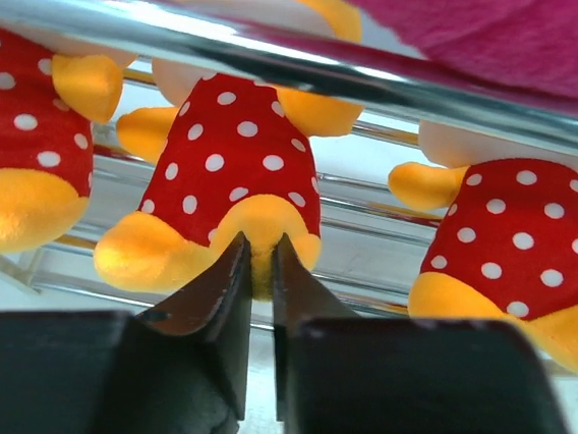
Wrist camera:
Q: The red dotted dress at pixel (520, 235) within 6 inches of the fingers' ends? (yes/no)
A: yes
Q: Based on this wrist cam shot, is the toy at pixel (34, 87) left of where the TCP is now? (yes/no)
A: yes
